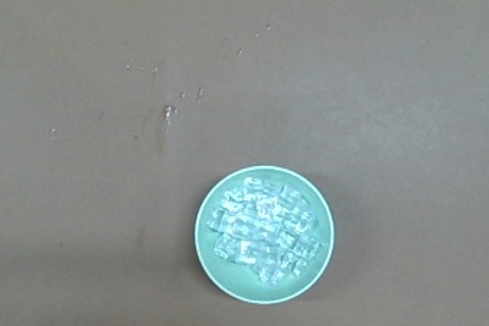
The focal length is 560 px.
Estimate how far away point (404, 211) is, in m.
0.58
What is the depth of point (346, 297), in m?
0.60
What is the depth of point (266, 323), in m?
0.60
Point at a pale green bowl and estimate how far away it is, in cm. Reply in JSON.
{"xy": [243, 279], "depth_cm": 57.5}
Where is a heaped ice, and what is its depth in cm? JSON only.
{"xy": [264, 231], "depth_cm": 56.9}
